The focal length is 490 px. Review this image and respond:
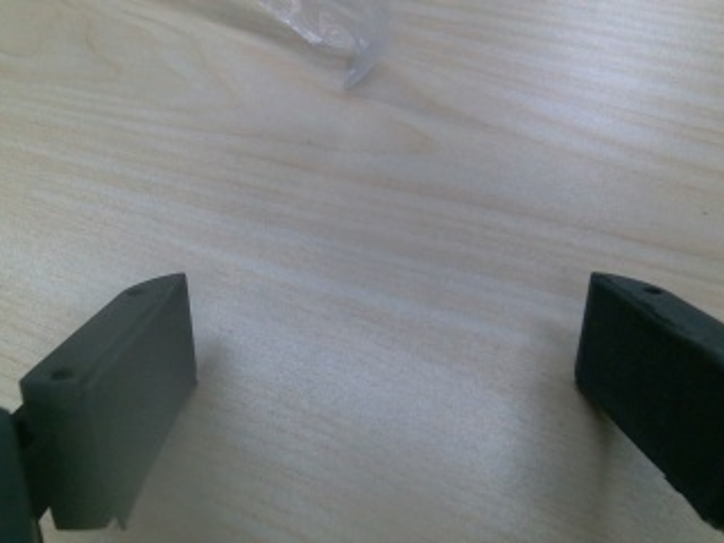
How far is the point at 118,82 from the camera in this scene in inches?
5.69

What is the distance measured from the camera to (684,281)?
0.392 feet

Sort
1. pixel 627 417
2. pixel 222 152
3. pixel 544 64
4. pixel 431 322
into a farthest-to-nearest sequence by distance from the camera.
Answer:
pixel 544 64, pixel 222 152, pixel 431 322, pixel 627 417

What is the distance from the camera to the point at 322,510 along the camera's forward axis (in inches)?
3.65

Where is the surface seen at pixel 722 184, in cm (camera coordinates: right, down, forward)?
(9.6, -2.3, 13.4)

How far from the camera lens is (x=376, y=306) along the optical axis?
0.113 meters

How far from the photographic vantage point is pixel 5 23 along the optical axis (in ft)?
0.510

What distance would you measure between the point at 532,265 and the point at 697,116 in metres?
0.076

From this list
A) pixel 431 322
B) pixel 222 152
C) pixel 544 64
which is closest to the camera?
pixel 431 322

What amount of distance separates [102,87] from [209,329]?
8.8cm

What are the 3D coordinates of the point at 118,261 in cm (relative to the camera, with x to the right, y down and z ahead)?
(-5.8, -0.2, 11.6)

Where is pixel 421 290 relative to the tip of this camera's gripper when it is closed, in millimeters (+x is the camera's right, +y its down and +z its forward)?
(9, -2, 2)

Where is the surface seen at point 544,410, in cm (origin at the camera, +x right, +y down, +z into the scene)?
(3.8, 2.9, 10.4)

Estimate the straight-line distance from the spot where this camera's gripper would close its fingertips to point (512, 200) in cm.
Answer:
4.5

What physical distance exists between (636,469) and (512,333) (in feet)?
0.115

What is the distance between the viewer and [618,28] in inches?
6.43

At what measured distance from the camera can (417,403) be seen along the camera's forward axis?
0.103m

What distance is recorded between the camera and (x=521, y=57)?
155 mm

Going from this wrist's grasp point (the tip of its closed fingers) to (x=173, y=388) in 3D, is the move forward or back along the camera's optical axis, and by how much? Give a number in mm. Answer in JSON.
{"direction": "back", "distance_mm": 30}

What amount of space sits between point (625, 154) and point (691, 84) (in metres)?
0.039

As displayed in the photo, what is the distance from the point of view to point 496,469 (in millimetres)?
98

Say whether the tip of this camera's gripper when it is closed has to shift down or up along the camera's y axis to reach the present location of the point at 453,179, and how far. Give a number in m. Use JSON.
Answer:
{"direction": "up", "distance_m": 0.031}

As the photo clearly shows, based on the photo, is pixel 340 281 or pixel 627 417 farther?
pixel 340 281

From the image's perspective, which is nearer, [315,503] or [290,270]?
[315,503]

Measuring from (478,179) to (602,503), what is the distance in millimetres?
79

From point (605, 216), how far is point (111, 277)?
0.123 m

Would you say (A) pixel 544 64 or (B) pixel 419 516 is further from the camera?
(A) pixel 544 64
